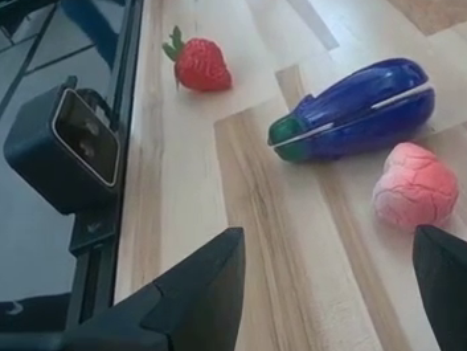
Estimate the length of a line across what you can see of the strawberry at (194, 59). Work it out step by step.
True size ≈ 3.0 cm
Edge pixels: (175, 68), (220, 49)
Apparent size = √((220 − 175)² + (68 − 49)²) = 49 px
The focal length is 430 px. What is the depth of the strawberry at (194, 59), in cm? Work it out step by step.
Depth = focal length × true size / apparent size = 430 × 3.0 / 49 = 26.3 cm
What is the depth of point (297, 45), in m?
0.279
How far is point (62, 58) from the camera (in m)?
2.761
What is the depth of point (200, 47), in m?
0.260
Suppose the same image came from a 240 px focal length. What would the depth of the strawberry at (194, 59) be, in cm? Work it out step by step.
Depth = focal length × true size / apparent size = 240 × 3.0 / 49 = 14.7 cm
